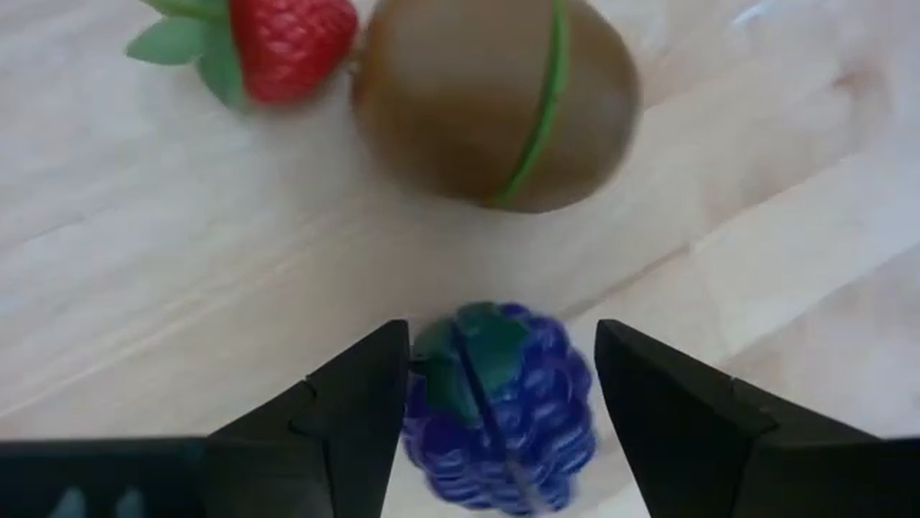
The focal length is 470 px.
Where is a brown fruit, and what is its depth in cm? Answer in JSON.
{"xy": [452, 79], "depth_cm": 8.7}
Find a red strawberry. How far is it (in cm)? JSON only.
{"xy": [292, 33], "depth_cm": 9.1}
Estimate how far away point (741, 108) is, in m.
0.151
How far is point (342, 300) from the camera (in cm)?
12.9
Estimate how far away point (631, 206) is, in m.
0.147
